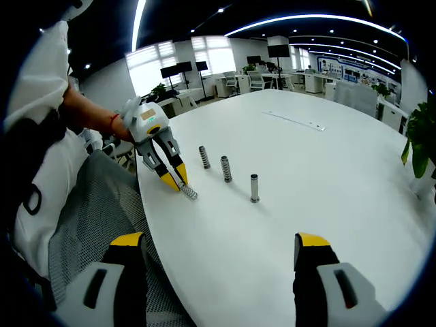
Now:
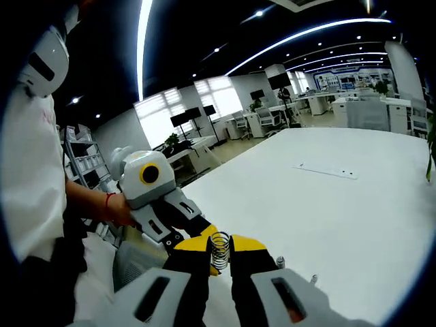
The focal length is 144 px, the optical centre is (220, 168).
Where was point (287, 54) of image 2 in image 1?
[295, 30]
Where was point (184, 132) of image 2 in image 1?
[172, 84]
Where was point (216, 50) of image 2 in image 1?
[221, 10]
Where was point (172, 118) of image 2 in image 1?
[162, 69]
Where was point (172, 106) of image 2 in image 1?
[163, 58]
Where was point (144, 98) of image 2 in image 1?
[137, 49]
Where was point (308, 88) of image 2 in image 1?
[309, 67]
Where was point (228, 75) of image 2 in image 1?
[228, 36]
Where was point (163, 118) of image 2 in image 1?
[153, 69]
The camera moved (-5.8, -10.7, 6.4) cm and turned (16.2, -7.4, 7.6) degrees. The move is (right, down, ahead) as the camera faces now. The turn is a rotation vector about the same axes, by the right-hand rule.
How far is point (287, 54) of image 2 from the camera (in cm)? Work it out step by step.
Match in image 1: (295, 30)
Lens distortion: too large to triangulate
Depth by eye: about 382.2 cm
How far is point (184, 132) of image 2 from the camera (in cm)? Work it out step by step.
Match in image 1: (172, 84)
Lens distortion: too large to triangulate
Depth by eye: about 458.1 cm
